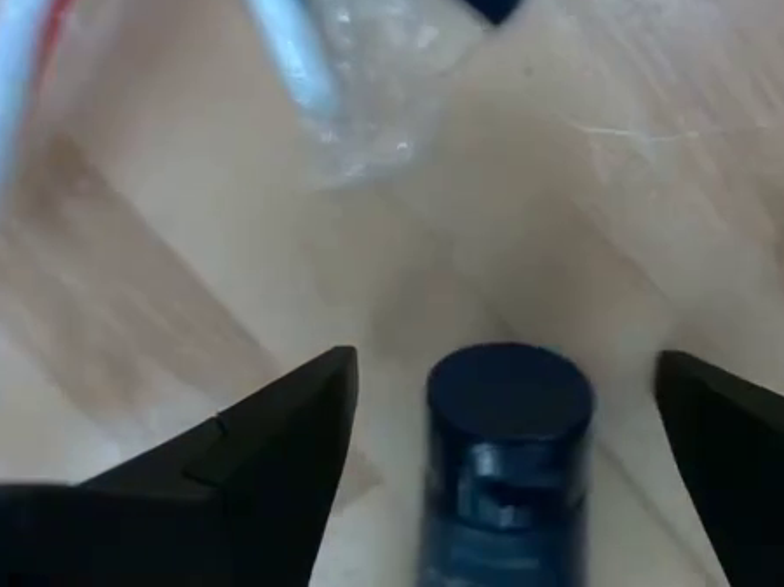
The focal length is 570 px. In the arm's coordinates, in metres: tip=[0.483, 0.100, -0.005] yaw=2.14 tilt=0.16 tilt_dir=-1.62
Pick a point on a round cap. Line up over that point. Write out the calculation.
Round cap: pixel (507, 403)
Spot straight below the gripper: (510, 372)
Offset right in the image ≈ 0.001 m
Offset up in the image ≈ 0.001 m
Image right, in the arm's axes = (cos(yaw), sin(yaw)) = (cos(2.14), sin(2.14)) = (-0.539, 0.842)
Image up, in the arm's axes = (-sin(yaw), cos(yaw)) = (-0.842, -0.539)
Move = offset right × image right + offset up × image up = 0.001 × (-0.539, 0.842) + 0.001 × (-0.842, -0.539) = (-0.001, 0.000) m
Target = tip + move = (0.483, 0.100) + (-0.001, 0.000) = (0.482, 0.100) m
Length of the move = √((-0.001)² + 0.000²) = 0.001 m
Lined up before the move (within 0.02 m)? 0.001 < 0.02, so yes
